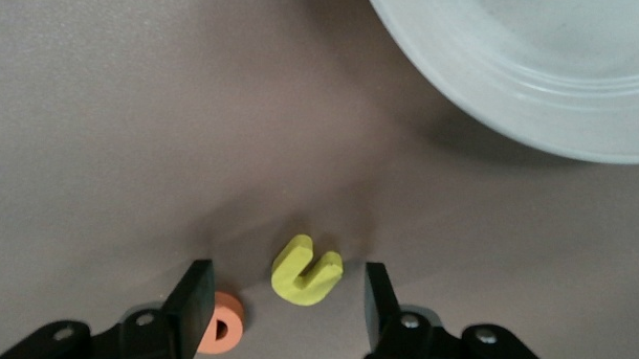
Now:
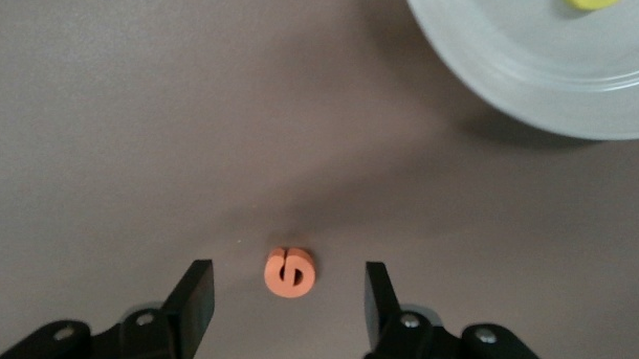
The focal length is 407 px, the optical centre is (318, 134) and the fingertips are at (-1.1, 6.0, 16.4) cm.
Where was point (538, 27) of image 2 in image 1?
[542, 10]
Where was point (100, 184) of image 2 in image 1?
out of view
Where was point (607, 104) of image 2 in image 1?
[616, 112]
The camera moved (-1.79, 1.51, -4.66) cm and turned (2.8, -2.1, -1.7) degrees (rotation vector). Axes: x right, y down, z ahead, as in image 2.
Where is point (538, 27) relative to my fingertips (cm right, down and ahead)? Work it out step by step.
Match in image 1: (542, 10)
Lens distortion: small
With the camera's turn undone = (542, 10) rotated by (-2.8, 2.1, 1.7) degrees = (562, 36)
Parallax in x = 562 - 538 = 24 px
Pixels from centre = 562 - 318 = 244 px
Depth = (focal length · move right - pixels from centre · move ahead) / parallax = (407 · (-1.79) - 244 · (-4.66)) / 24 = (-728.53 - (-1137.04)) / 24 = 408.51 / 24 = 17.0 cm
Right of the camera ≈ 9.3 cm
Down from the camera ≈ -4.5 cm
Offset = (right, down, depth) - fingertips = (9.3, -4.5, 17.0) - (-1.1, 6.0, 16.4) = (10.4, -10.5, 0.6) cm
Between the fingers? no
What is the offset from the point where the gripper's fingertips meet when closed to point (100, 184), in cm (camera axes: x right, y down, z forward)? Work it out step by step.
Match in image 1: out of view, so can't triangulate
Estimated depth ≈ 19.8 cm
Right of the camera = (x - centre x) · depth / focal length = (100 - 318) · 19.8 / 407 = -10.6 cm
Down from the camera = (y - centre y) · depth / focal length = (184 - 134) · 19.8 / 407 = 2.4 cm
Offset = (right, down, depth) - fingertips = (-10.6, 2.4, 19.8) - (-1.1, 6.0, 16.4) = (-9.5, -3.6, 3.4) cm
Between the fingers? no
